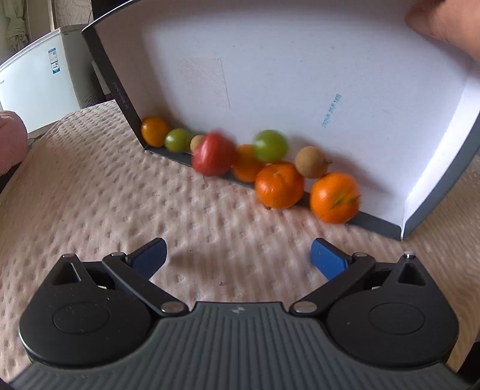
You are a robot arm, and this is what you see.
[request] Farther one, the blurred red tomato or the green fruit?
[reply] The green fruit
[request] I'd like to know which is nearer the camera: the white box or the brown longan.
[reply] The white box
[request] Tell me if the blurred red tomato would slide into a 2 inches opening without touching the sides. Yes or no?
[reply] Yes
[request] What is the direct line distance between the quilted mattress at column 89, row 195 and the brown longan at column 312, row 162? Round it.
[reply] Approximately 9 inches
[request] Tell me the distance between the camera and the quilted mattress. Round it.
[reply] Approximately 8 inches
